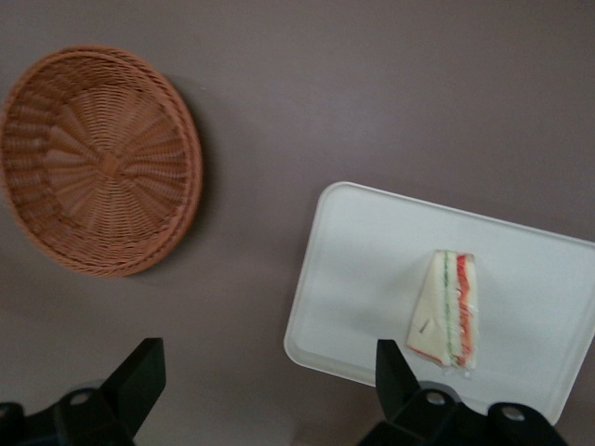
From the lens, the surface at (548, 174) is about 43.9 cm away.
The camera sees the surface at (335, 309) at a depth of 49.9 cm.
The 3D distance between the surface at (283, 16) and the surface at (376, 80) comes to 14.4 cm.
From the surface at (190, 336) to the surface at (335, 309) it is 22.1 cm.
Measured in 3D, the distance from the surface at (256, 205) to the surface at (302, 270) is 11.0 cm.
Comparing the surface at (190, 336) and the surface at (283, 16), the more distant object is the surface at (190, 336).
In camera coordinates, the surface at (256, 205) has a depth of 49.3 cm.
